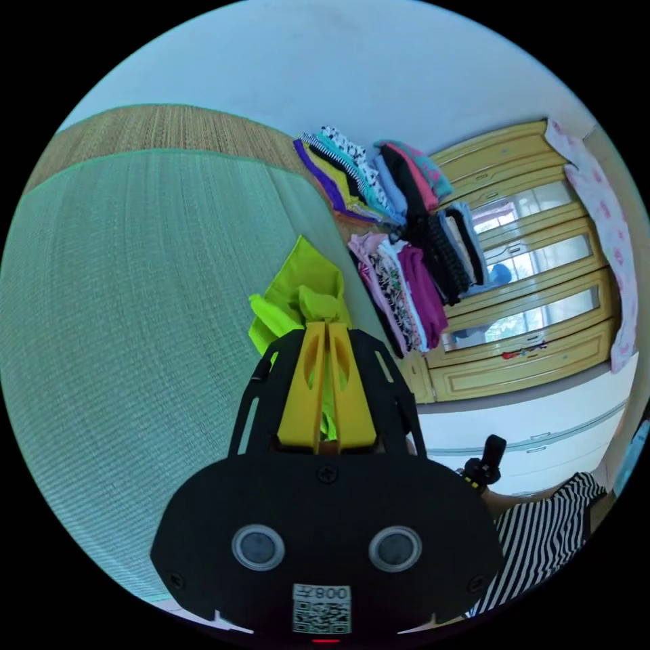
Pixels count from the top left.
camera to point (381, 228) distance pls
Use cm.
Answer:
Approximately 90.4 centimetres
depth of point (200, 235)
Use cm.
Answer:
Approximately 24.7 centimetres
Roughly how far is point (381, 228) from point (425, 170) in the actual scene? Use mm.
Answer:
Approximately 418 millimetres
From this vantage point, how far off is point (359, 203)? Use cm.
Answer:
Approximately 56.3 centimetres
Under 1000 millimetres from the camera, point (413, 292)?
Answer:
Yes
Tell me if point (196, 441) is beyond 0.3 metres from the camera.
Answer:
No
